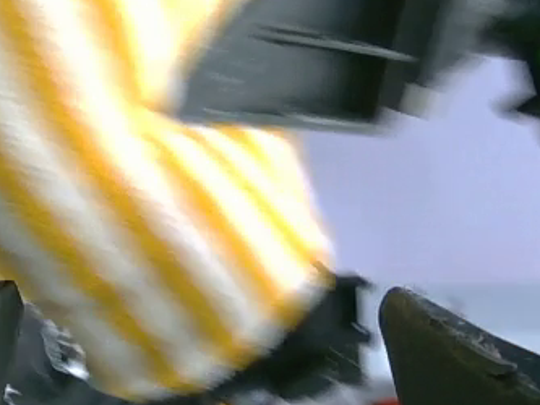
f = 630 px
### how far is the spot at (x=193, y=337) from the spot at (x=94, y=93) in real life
Approx. 7.0 centimeters.

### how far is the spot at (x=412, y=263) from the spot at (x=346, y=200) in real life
Approx. 11.8 centimeters.

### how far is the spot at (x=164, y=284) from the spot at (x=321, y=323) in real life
Approx. 33.0 centimeters.

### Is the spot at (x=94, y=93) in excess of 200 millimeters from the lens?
No.

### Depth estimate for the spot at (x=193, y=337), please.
Approx. 16.4 centimeters.

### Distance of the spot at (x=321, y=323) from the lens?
Approx. 47.1 centimeters.

